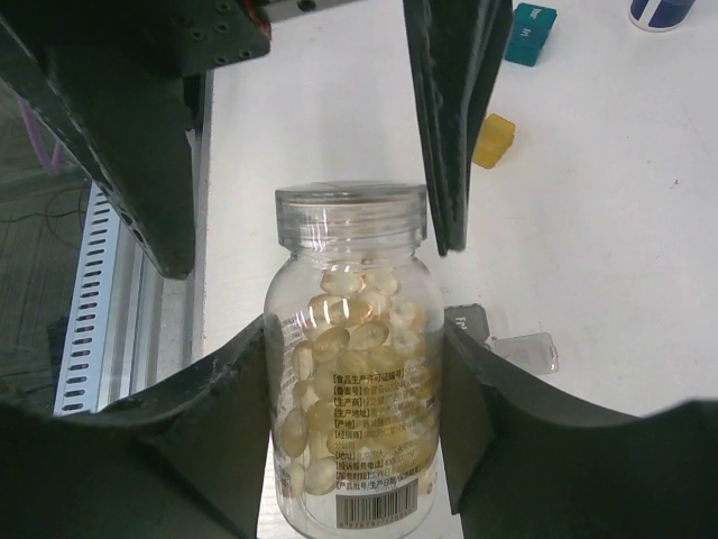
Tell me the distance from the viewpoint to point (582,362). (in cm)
31.6
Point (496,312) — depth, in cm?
33.9
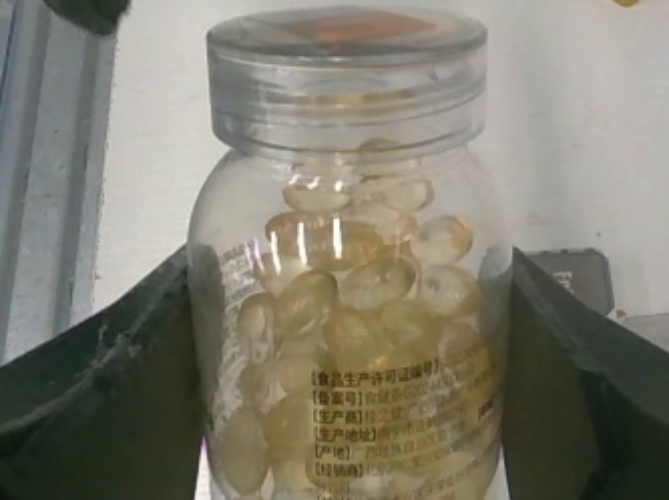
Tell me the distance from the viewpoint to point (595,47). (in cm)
36.6
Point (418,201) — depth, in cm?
10.0
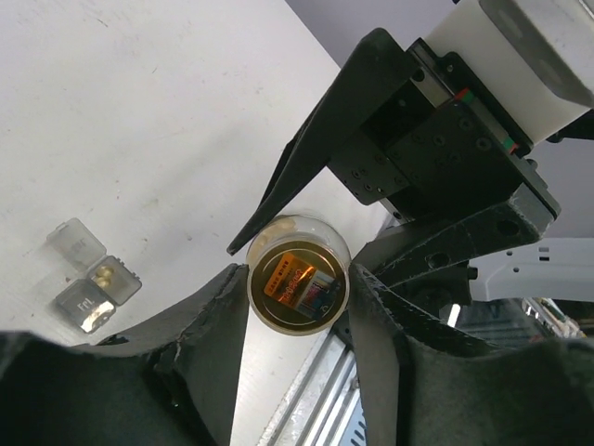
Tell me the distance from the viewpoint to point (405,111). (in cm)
16.2
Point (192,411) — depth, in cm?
7.5
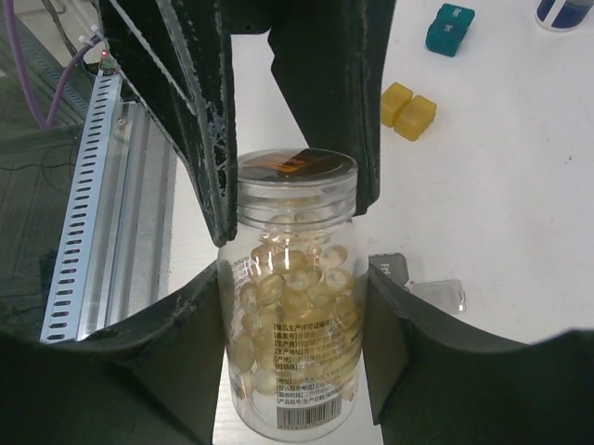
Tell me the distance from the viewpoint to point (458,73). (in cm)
41.5
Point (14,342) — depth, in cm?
3.9
